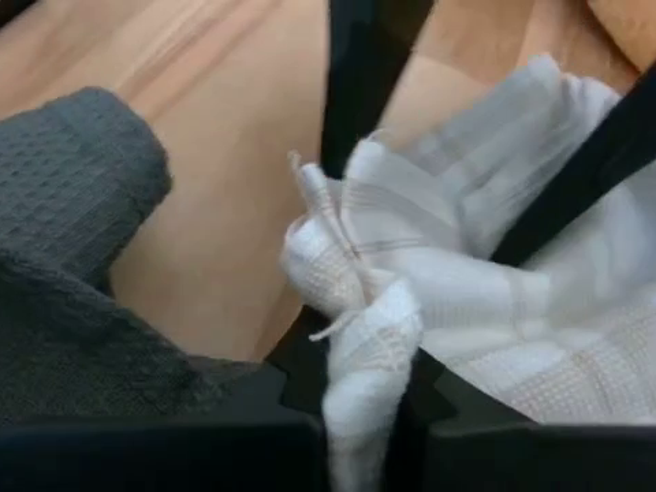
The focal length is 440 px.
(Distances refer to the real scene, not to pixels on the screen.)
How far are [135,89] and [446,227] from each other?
0.117 m

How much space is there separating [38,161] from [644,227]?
166mm

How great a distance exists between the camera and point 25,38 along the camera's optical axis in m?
0.152

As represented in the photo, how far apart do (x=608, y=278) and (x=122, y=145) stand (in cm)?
13.5

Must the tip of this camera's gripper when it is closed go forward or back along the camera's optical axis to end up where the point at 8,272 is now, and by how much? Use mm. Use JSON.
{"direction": "back", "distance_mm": 23}

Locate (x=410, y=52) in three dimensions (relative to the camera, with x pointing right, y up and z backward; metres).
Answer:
(0.027, 0.065, -0.149)

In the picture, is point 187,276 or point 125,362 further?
point 187,276

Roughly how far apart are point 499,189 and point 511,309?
4.3 centimetres

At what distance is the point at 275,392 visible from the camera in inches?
2.47

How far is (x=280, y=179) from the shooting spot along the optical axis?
15.0 centimetres

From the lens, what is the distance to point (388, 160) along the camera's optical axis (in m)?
0.126

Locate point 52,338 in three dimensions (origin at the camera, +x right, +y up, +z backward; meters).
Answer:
(-0.062, -0.021, -0.095)

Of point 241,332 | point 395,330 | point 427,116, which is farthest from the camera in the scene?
point 427,116

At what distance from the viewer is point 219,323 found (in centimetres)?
12.2

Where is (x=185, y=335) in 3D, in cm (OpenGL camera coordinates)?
(-3.9, -2.4, -11.8)

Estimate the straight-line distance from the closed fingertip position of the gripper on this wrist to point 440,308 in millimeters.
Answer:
26

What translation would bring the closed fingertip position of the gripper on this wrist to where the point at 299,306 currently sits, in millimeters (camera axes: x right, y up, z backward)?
(-11, 1, -21)

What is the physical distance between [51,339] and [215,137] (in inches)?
3.36

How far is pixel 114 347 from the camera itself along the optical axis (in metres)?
0.098

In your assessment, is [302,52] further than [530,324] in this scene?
Yes

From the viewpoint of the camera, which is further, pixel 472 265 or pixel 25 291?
pixel 472 265

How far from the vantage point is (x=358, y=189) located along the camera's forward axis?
0.116 meters

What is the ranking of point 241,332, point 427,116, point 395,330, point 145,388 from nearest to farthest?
point 395,330
point 145,388
point 241,332
point 427,116

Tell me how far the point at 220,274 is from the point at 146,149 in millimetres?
41

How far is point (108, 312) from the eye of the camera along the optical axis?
0.095 meters

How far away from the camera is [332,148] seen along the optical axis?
0.444ft

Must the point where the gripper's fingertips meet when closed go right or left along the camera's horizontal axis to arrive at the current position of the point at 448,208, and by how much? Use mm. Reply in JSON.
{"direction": "right", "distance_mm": 33}
